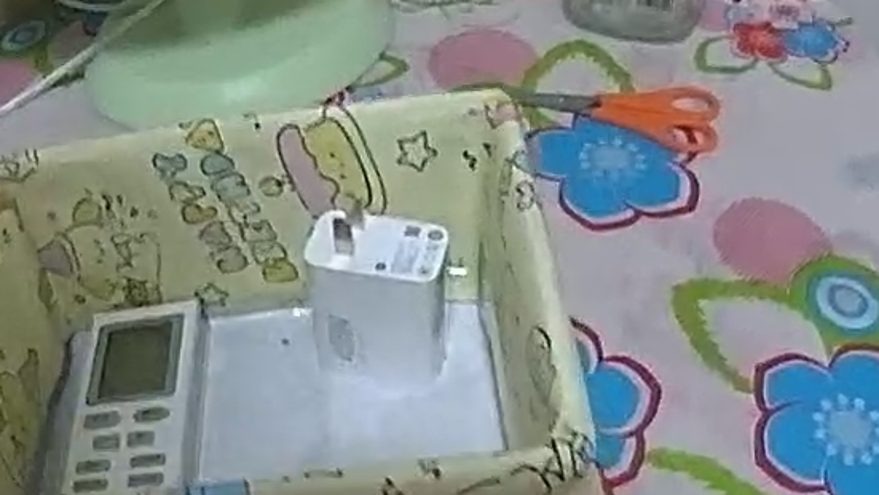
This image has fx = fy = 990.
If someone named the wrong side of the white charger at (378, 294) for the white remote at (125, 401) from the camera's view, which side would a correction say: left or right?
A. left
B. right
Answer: A
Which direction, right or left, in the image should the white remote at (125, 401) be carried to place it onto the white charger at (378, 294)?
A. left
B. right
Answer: B
